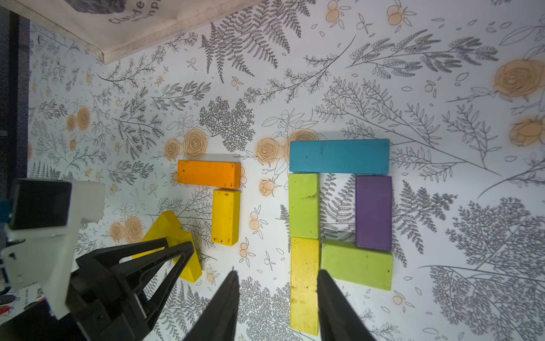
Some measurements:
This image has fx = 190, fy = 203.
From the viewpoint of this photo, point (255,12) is 9 in away.
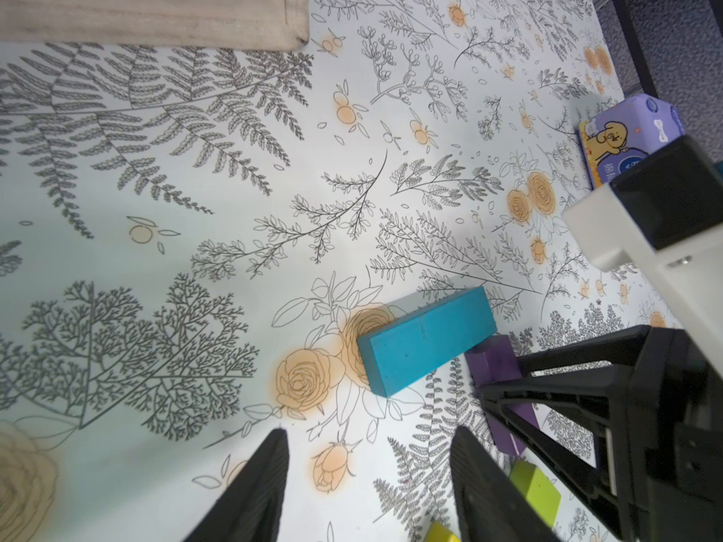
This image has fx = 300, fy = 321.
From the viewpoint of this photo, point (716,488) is 4 in away.
